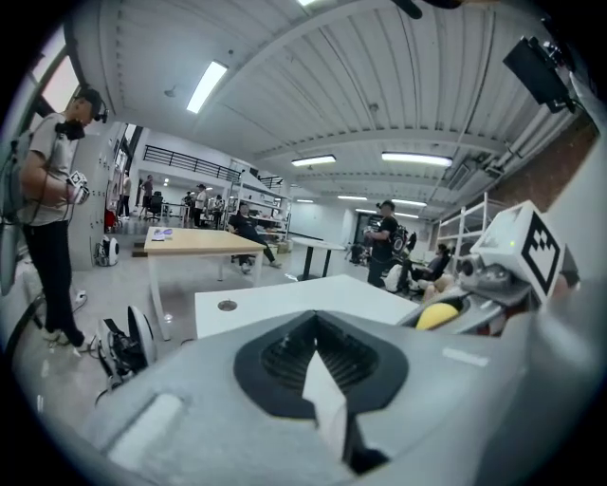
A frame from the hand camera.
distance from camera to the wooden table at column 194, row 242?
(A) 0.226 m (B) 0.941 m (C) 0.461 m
B
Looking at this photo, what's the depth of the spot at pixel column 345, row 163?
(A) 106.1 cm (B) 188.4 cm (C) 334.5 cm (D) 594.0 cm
C
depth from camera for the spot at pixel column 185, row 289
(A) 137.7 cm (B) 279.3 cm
A
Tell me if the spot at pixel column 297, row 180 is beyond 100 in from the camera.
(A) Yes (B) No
A
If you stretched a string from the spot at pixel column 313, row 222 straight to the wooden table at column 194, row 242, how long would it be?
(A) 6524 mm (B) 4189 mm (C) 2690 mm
B
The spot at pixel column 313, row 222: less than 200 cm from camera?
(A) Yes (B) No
B
